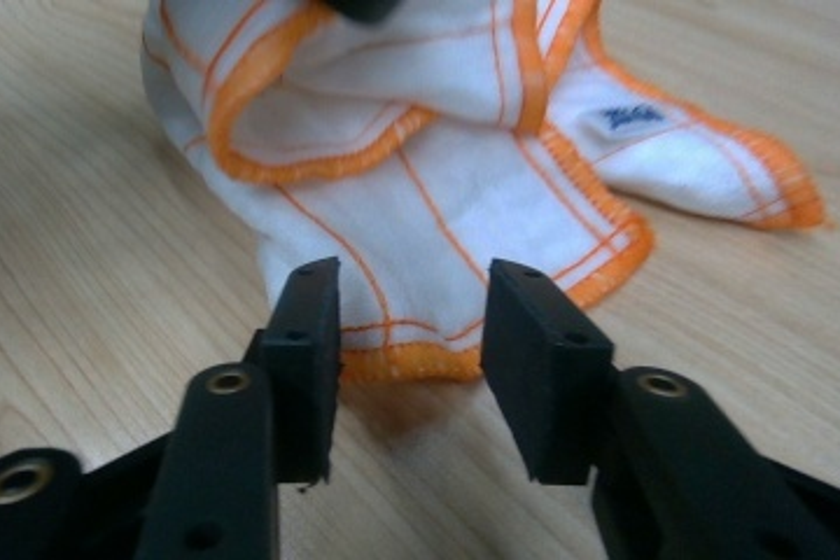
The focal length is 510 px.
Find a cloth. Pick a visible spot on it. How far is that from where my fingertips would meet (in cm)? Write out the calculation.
Where the fingertips would meet: pixel (403, 309), depth ≈ 11.2 cm
Cloth: pixel (414, 143), depth ≈ 14.8 cm
Forward = object depth - fingertip depth = 14.8 - 11.2 = 3.6 cm
Right of the fingertips ≈ 0.6 cm
Down from the fingertips ≈ -4.6 cm
Total distance = sqrt(forward^2 + right^2 + down^2) = sqrt(3.6^2 + 0.6^2 + (-4.6)^2) = 5.9 cm
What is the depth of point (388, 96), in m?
0.140
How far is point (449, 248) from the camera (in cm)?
14.1
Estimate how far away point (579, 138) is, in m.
0.152
